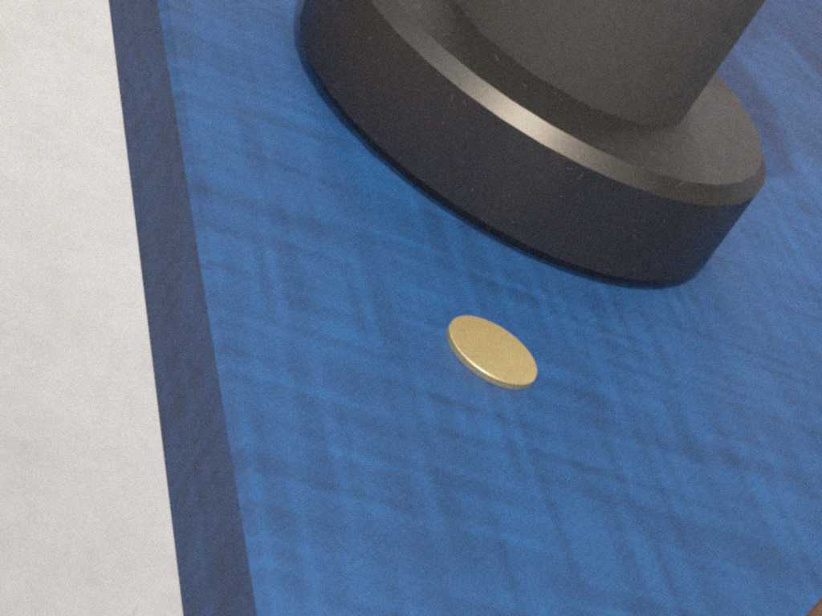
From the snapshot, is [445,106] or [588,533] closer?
[588,533]

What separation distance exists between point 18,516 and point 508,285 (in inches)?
37.03

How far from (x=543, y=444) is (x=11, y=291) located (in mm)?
1193

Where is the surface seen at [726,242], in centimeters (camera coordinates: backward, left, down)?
(-58.7, -9.6, -2.0)

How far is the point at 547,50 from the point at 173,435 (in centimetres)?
16.2

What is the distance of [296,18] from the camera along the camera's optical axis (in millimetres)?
554

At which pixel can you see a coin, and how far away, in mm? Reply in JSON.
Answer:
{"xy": [491, 352], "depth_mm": 455}

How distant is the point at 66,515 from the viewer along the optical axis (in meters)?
1.396

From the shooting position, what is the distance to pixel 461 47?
502mm

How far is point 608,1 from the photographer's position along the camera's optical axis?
50.1 cm

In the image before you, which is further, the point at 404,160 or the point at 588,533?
the point at 404,160

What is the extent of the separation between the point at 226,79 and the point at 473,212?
0.073 meters

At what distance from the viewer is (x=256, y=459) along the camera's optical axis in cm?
37.8

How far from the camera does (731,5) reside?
1.669 feet

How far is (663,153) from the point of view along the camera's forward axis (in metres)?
0.516

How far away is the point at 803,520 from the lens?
0.473 meters

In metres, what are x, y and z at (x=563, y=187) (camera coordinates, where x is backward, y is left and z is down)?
(-0.496, -0.039, -0.031)
